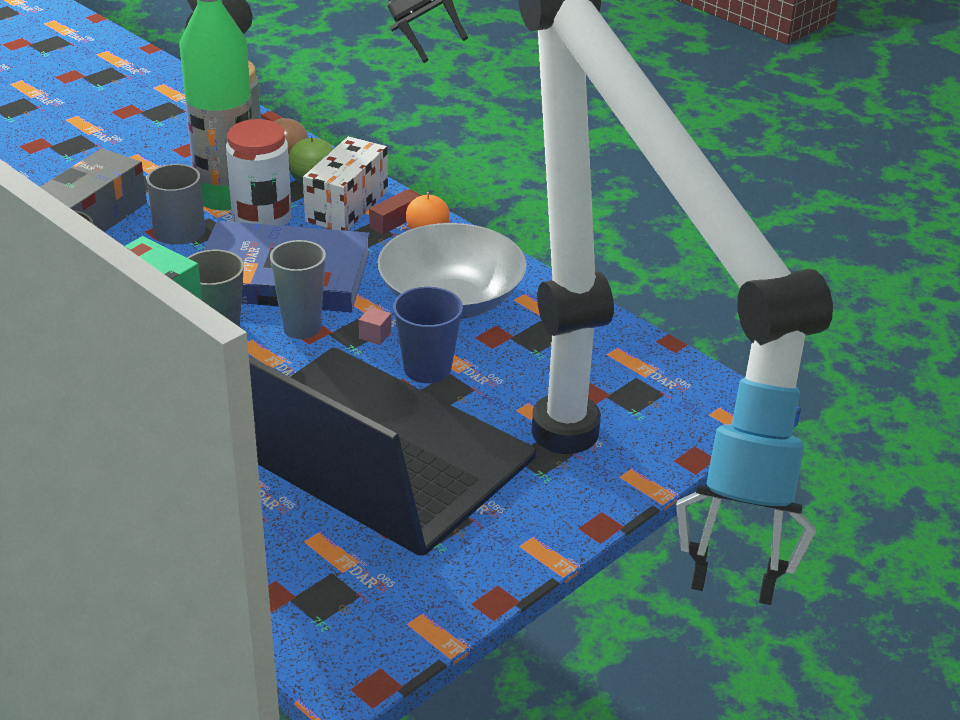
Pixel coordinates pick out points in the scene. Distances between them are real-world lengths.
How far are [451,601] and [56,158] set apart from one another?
1050 mm

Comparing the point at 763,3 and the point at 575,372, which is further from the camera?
the point at 763,3

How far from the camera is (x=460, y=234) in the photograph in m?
1.969

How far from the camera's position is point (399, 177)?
11.861 feet

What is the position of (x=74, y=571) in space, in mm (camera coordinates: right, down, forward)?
(-382, 199, 1411)

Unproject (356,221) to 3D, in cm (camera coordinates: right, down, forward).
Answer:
(-17.0, -19.1, 206.8)

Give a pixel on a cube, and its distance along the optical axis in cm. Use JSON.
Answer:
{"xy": [375, 326], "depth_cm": 183.0}

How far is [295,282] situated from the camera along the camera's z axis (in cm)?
178.9

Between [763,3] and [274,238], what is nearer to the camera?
[274,238]

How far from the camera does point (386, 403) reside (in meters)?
1.735

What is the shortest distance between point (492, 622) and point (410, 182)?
2.230 m

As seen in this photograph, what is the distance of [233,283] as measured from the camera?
1799mm

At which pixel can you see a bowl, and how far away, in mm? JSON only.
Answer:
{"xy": [454, 264], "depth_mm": 1968}

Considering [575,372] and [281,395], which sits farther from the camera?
[575,372]

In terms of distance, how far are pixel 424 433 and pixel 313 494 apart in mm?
152

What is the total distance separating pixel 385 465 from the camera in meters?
1.456

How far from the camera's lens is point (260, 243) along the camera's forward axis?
1964 millimetres

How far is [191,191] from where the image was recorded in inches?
77.85

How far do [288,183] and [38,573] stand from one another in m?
0.722
